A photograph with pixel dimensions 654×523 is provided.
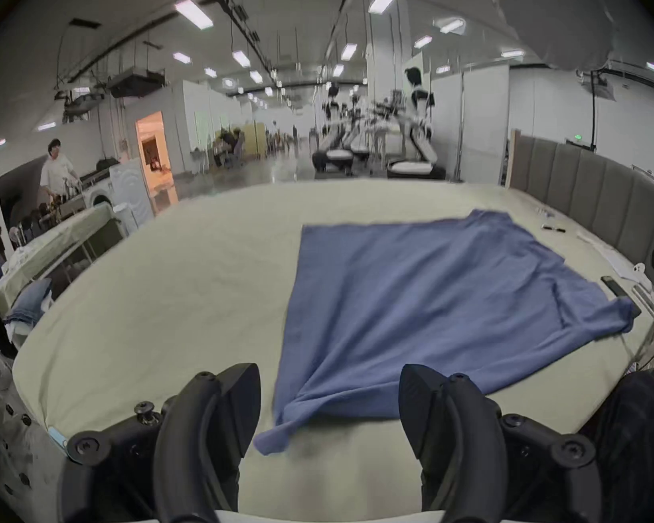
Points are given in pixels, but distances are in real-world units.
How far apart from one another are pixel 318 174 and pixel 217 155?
395.3cm

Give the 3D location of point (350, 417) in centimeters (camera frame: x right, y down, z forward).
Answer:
(2.3, 15.2, 18.7)

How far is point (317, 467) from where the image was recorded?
147 millimetres

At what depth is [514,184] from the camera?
1005 millimetres

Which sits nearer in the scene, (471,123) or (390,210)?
(390,210)

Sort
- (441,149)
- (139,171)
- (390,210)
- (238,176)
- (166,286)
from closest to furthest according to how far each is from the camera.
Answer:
(166,286) → (390,210) → (139,171) → (441,149) → (238,176)

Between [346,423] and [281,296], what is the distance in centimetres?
21.0

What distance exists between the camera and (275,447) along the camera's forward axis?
154 millimetres

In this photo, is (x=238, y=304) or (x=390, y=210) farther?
(x=390, y=210)

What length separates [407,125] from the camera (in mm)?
2269

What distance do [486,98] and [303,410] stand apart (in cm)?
357.2

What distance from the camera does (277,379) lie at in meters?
0.222

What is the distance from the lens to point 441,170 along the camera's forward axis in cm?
236.1

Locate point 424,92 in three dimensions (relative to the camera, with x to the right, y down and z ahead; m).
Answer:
(1.063, -1.863, 1.893)

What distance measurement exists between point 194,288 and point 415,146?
112.23 inches

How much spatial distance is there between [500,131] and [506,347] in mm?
3056

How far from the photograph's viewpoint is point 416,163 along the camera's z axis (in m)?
2.429

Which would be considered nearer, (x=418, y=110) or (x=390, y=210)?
(x=390, y=210)

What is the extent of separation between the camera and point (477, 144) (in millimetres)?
2446

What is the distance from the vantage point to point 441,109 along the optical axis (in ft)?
9.921

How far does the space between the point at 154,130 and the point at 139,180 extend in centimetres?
536.0

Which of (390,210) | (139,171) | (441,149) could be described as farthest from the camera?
(441,149)

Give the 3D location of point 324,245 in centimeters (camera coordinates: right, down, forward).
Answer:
(-0.6, -3.3, 46.6)
